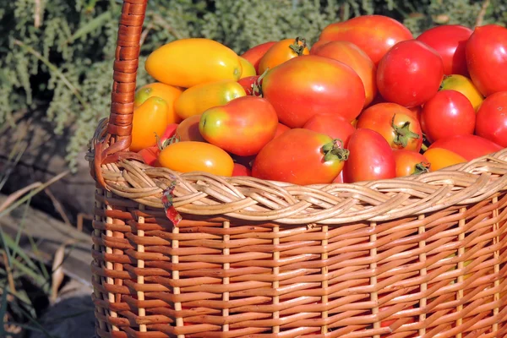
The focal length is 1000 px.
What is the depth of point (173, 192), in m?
0.662
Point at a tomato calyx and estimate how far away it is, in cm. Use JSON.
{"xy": [403, 133], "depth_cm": 76.0}
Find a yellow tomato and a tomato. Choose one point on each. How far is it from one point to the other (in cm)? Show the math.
Yellow tomato: at (193, 62), depth: about 81.4 cm
Tomato: at (313, 89), depth: about 75.1 cm
Offset in the image plane: about 9.7 cm
Depth offset = 81.4 - 75.1 = 6.3 cm
Straight-line distance = sqrt(offset in the image plane^2 + depth offset^2) = sqrt(9.7^2 + 6.3^2) = 11.6 cm
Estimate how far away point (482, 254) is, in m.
0.700
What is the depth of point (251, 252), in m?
0.662
